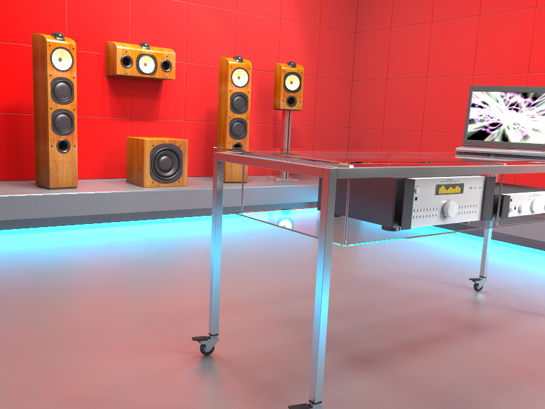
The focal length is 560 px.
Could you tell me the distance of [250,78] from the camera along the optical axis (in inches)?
183

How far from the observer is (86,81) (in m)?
4.39

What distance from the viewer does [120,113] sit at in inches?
181

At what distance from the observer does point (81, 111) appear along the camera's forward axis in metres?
4.40

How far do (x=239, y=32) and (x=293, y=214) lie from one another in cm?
368

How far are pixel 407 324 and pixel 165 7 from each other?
11.7 feet

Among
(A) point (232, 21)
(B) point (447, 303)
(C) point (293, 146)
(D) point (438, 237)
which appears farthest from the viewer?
(C) point (293, 146)

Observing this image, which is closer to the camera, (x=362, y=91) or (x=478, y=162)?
(x=478, y=162)

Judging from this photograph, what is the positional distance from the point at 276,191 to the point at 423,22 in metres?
2.18

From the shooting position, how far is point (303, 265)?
309 cm

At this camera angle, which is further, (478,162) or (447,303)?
(447,303)

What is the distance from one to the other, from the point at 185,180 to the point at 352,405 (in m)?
3.03

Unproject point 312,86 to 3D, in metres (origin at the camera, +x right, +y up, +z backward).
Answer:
(0.40, 1.21, -5.72)

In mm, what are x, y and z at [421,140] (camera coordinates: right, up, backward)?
(1423, 606, -5315)

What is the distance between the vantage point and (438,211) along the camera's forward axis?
5.44 feet

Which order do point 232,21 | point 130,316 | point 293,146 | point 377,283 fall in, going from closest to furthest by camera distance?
point 130,316 < point 377,283 < point 232,21 < point 293,146

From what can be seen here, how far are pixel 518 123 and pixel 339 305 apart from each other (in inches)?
42.8

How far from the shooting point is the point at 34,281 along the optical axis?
2566 mm

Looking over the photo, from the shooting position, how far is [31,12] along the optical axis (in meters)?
4.10

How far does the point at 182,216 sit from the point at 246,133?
2.94ft

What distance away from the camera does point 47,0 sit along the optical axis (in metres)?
4.15

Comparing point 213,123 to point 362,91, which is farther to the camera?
point 362,91

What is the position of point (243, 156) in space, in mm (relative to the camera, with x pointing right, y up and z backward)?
(-86, 140, -1624)
